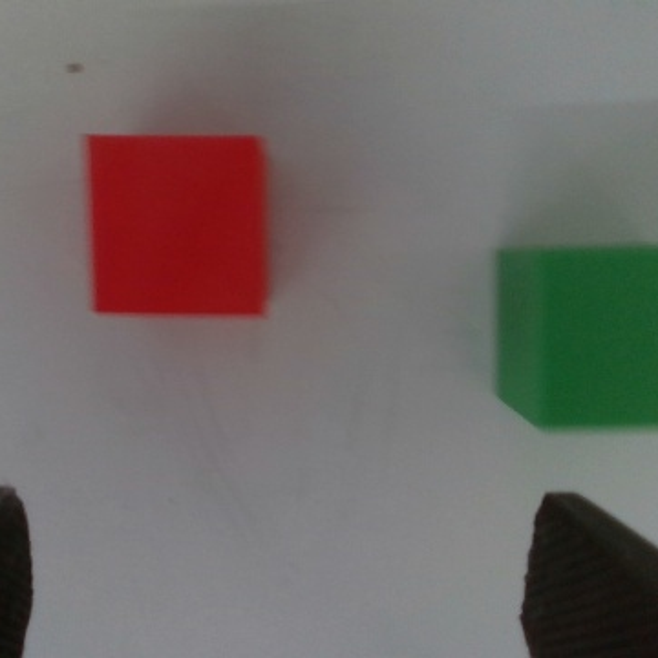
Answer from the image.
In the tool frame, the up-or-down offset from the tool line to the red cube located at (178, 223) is 1.9 centimetres up.
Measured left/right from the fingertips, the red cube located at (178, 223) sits 2.2 centimetres to the left.
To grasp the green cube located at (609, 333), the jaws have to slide right.
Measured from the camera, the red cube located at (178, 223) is 22.6 centimetres away.
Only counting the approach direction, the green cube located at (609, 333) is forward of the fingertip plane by 11.3 centimetres.
